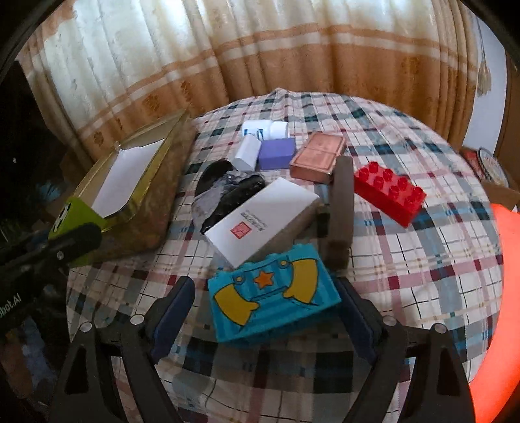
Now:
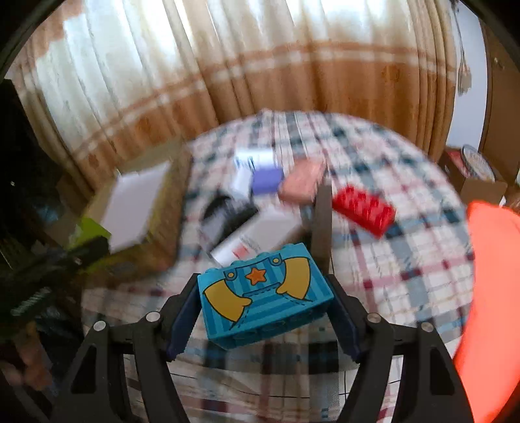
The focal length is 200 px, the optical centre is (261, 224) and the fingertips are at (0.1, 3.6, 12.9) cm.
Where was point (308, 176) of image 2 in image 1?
[325, 150]
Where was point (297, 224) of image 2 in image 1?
[311, 203]
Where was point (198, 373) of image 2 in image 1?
[176, 376]
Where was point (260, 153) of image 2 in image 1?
[271, 125]
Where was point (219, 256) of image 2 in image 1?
[215, 236]
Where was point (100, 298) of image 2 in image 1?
[84, 277]
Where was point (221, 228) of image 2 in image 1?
[219, 201]
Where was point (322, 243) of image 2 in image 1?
[341, 229]
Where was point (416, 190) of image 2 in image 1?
[444, 179]
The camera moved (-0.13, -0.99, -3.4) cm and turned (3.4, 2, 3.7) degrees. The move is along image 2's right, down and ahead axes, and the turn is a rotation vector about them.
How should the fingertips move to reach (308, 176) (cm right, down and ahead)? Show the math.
In image 1: (325, 150)
Lens distortion: too large to triangulate
Estimated depth ≈ 22.8 cm
Right of the camera ≈ 5.6 cm
Down from the camera ≈ -5.6 cm
Offset = (right, down, depth) − fingertips = (5.6, -5.6, 22.8) − (0.1, 3.6, 12.9) = (5.5, -9.2, 9.9) cm
Would closing now pinch that exact spot? no
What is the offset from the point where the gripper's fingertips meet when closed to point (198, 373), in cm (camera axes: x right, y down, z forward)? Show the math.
In image 1: (176, 376)
Lens distortion: too large to triangulate
Estimated depth ≈ 11.8 cm
Right of the camera ≈ -4.9 cm
Down from the camera ≈ 11.6 cm
Offset = (right, down, depth) − fingertips = (-4.9, 11.6, 11.8) − (0.1, 3.6, 12.9) = (-5.0, 8.0, -1.1) cm
Would closing now pinch that exact spot? no
